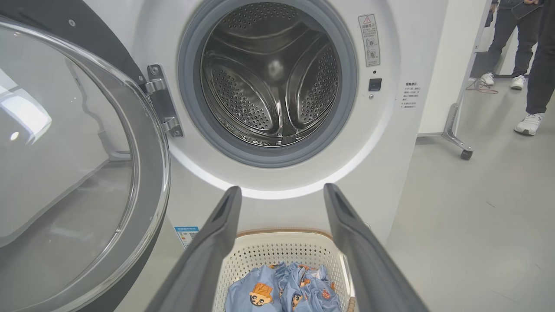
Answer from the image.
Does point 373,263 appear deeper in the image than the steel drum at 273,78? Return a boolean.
false
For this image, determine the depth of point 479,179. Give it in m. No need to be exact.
roughly 0.87 metres
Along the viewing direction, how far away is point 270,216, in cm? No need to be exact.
roughly 54 centimetres
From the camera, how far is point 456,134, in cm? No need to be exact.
roughly 124 centimetres
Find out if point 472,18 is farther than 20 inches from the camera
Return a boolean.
true
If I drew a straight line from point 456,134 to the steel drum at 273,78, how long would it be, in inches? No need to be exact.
roughly 53 inches
